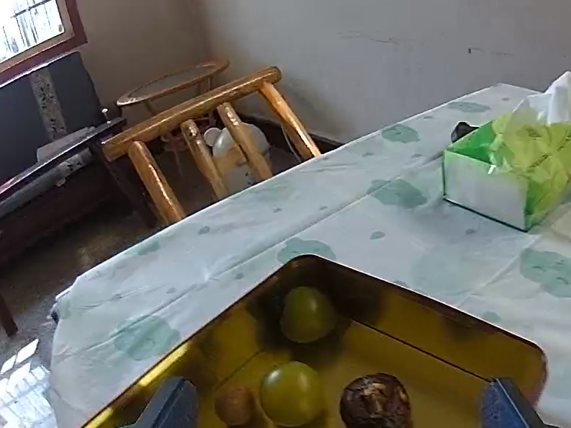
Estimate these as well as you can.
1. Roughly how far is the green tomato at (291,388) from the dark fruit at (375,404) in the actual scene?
Approx. 4.7 centimeters
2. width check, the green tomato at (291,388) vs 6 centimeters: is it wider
No
